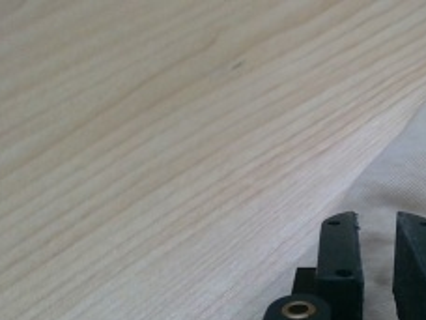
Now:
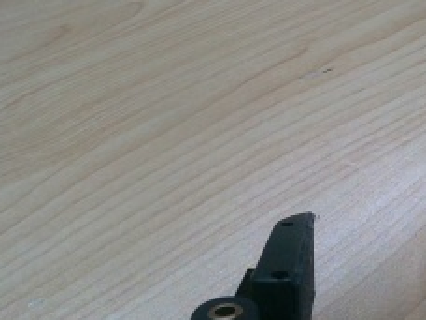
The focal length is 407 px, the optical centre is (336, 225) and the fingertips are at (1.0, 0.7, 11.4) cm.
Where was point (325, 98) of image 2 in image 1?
[231, 101]
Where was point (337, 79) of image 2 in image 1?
[248, 76]
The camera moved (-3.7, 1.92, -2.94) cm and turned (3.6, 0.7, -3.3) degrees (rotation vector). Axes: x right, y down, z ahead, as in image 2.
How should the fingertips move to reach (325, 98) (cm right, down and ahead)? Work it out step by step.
Match in image 1: (231, 101)
Lens distortion: small
Corrected for the turn = (231, 101) rotated by (-3.6, -0.7, 3.3) degrees = (234, 122)
Parallax in x = 234 - 325 = -91 px
Pixels from centre = 234 - 336 = -102 px
Depth = (focal length * move right - pixels from centre * move ahead) / parallax = (407 * (-3.7) - (-102) * (-2.94)) / (-91) = (-1505.9 - 299.88) / (-91) = -1805.78 / (-91) = 19.8 cm
Right of the camera = (x - centre x) * depth / focal length = (325 - 336) * 19.8 / 407 = -0.5 cm
Down from the camera = (y - centre y) * depth / focal length = (98 - 225) * 19.8 / 407 = -6.2 cm
Offset = (right, down, depth) - fingertips = (-0.5, -6.2, 19.8) - (1.0, 0.7, 11.4) = (-1.5, -6.9, 8.4) cm
Would closing now pinch that exact spot? no
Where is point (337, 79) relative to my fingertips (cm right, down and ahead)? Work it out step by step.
Match in image 1: (248, 76)
Lens distortion: small
Corrected for the turn = (248, 76) rotated by (-3.6, -0.7, 3.3) degrees = (253, 99)
Parallax in x = 253 - 337 = -84 px
Pixels from centre = 253 - 336 = -83 px
Depth = (focal length * move right - pixels from centre * move ahead) / parallax = (407 * (-3.7) - (-83) * (-2.94)) / (-84) = (-1505.9 - 244.02) / (-84) = -1749.92 / (-84) = 20.8 cm
Right of the camera = (x - centre x) * depth / focal length = (337 - 336) * 20.8 / 407 = 0.1 cm
Down from the camera = (y - centre y) * depth / focal length = (79 - 225) * 20.8 / 407 = -7.5 cm
Offset = (right, down, depth) - fingertips = (0.1, -7.5, 20.8) - (1.0, 0.7, 11.4) = (-0.9, -8.2, 9.4) cm
Would closing now pinch that exact spot? no
